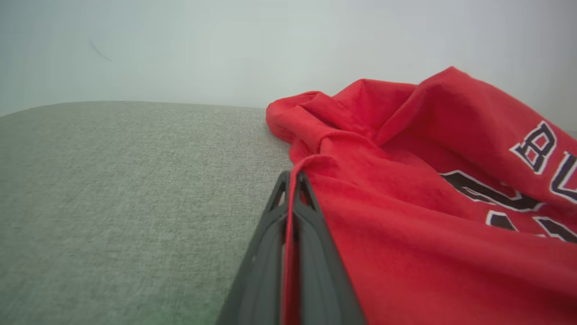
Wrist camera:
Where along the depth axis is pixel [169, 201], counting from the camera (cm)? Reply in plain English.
Around 13 centimeters.
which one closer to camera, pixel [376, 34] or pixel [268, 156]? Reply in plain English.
pixel [268, 156]
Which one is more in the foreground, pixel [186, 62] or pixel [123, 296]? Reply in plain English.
Pixel [123, 296] sits closer.
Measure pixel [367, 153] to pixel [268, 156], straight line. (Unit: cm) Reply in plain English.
Best guess: 7 centimeters.
